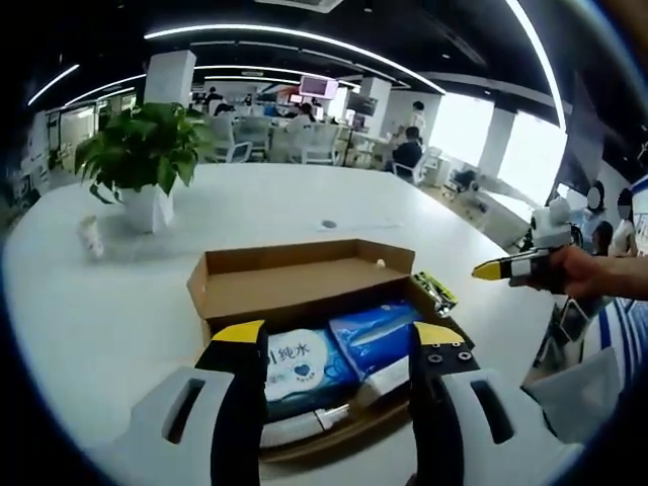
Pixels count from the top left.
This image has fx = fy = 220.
**Range to pixel <474, 204>?**
147.5 in

**How far from the camera would you say pixel <182, 249> is?**
14.5 in

**how far apart pixel <480, 354> and pixel <474, 204>**
175.3 in

